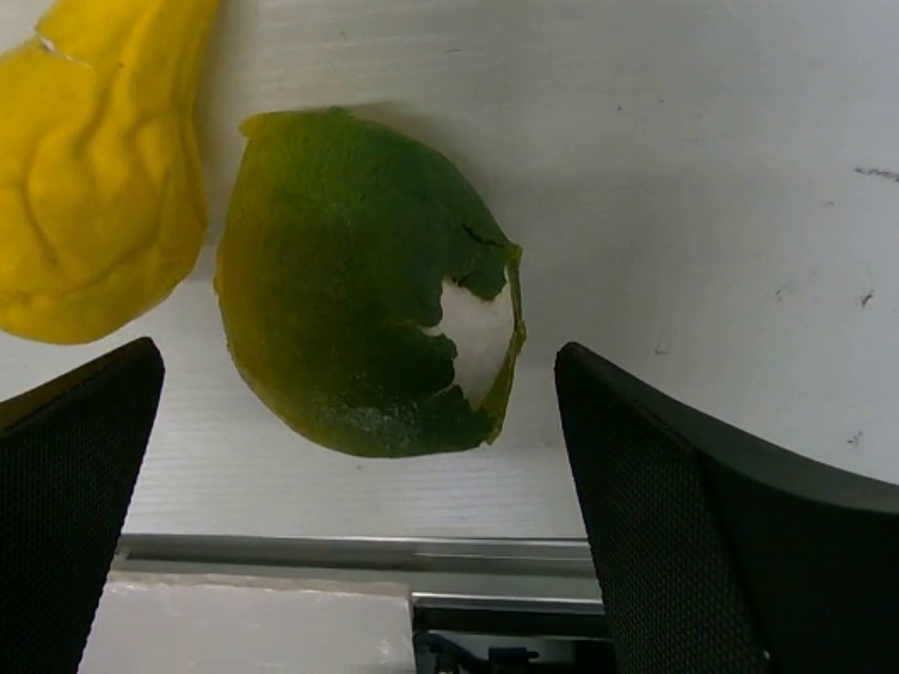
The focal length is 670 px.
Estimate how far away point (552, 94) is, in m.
0.154
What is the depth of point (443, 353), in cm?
12.5
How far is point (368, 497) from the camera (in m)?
0.245
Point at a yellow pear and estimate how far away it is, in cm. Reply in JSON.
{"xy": [38, 176], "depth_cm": 12.0}
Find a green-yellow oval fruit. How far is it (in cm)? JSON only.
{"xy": [368, 286], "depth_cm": 12.1}
